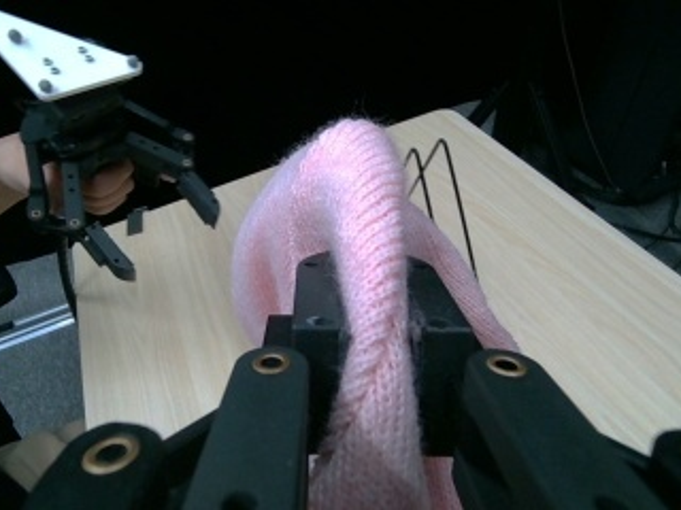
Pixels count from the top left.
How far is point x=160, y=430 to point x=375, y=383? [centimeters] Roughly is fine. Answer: Around 41 centimetres.
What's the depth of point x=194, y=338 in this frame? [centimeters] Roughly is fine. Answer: Around 48 centimetres.
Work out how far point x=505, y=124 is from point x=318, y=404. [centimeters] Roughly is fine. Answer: Around 171 centimetres.
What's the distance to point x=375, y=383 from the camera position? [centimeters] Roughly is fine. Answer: Around 8 centimetres.
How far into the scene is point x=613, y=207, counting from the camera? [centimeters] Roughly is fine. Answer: Around 154 centimetres.
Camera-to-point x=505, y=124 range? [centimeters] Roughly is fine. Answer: Around 162 centimetres.
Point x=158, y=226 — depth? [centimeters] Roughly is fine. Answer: Around 61 centimetres.
